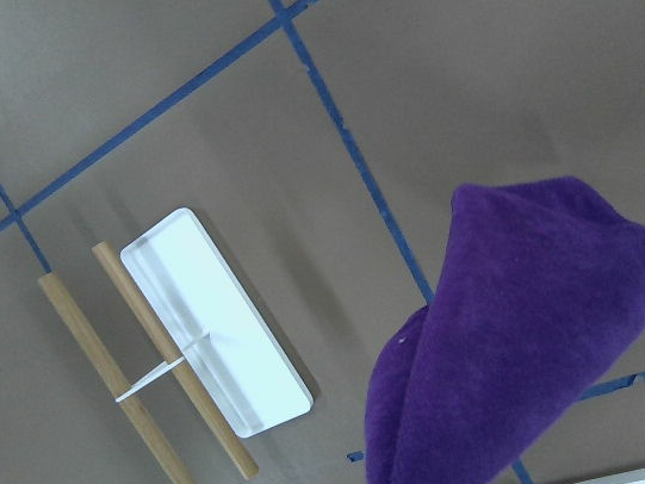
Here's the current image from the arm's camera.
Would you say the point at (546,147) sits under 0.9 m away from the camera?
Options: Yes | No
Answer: Yes
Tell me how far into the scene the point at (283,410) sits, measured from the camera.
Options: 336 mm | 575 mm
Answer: 575 mm
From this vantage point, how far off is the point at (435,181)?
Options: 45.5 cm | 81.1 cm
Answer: 45.5 cm
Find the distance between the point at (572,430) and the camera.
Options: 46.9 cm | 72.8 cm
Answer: 46.9 cm
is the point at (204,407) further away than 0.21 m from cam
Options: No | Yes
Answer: Yes
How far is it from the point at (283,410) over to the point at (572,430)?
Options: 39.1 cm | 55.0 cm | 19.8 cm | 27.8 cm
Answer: 27.8 cm
